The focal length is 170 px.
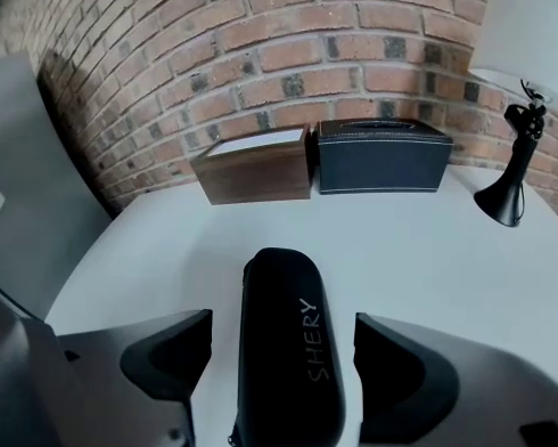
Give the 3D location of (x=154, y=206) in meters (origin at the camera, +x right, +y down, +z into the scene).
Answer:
(-0.360, -0.050, 0.436)

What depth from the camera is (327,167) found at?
24.8 cm

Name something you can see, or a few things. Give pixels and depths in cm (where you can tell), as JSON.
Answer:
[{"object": "white-shaded lamp", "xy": [532, 45]}, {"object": "white table", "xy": [435, 240], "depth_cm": 17.3}, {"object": "brown wooden box", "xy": [255, 164], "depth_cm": 26.1}, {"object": "black oblong glasses case", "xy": [289, 358]}, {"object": "black box", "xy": [384, 154], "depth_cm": 21.3}]

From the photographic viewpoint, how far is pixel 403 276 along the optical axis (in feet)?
0.52

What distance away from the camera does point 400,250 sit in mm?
180

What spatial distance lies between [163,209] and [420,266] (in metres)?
0.54

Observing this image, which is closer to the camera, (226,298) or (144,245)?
(226,298)

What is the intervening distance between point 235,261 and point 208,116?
334 millimetres

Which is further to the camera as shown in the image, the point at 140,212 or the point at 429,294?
the point at 140,212

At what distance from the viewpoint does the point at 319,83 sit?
10.57 inches

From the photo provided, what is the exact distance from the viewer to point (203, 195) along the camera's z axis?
39.8cm

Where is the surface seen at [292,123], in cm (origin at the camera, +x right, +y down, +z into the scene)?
(2.6, -21.0, 33.3)

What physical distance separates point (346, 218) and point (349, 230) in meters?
0.03

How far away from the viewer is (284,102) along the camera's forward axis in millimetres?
305

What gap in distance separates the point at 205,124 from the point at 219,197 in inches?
7.55

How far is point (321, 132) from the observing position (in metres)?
0.24

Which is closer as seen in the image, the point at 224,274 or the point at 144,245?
the point at 224,274

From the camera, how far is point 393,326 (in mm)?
79
